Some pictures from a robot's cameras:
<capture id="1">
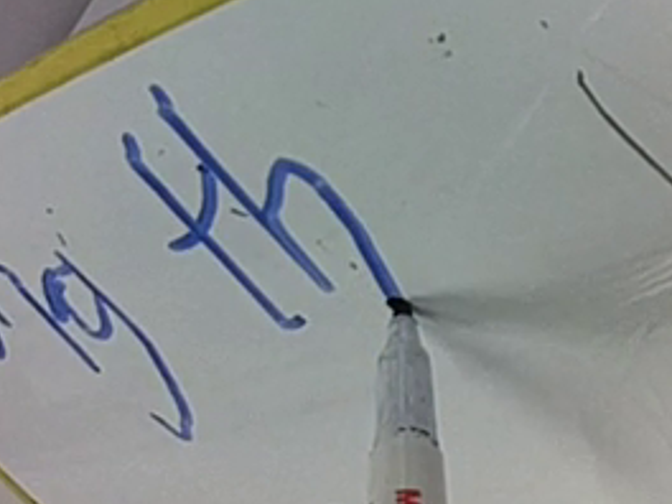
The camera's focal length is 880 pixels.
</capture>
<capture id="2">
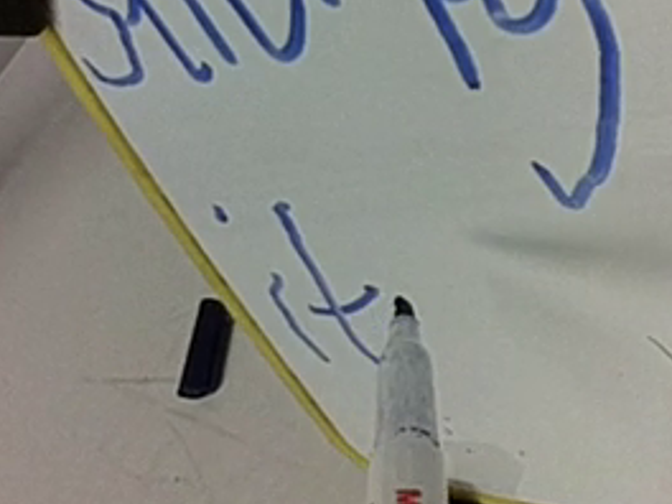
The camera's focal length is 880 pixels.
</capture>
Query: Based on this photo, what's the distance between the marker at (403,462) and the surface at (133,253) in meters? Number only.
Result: 0.336
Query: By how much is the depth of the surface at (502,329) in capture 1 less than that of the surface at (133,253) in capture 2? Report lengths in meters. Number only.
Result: 0.285
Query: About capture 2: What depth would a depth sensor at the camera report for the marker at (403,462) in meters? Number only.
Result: 0.109
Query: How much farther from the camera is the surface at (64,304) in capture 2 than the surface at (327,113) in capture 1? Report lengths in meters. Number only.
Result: 0.314
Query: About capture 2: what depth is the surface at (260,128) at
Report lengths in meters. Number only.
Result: 0.166
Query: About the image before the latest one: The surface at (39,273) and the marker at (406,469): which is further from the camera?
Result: surface at (39,273)
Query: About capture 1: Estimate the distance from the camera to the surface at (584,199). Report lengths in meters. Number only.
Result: 0.118
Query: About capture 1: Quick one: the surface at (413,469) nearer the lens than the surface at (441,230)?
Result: yes
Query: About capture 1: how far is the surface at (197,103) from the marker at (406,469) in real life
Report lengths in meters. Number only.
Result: 0.062
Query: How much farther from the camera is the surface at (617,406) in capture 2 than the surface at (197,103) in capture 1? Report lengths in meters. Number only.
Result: 0.048
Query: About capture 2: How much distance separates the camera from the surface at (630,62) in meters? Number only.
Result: 0.114
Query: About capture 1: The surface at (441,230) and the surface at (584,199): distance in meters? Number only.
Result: 0.023
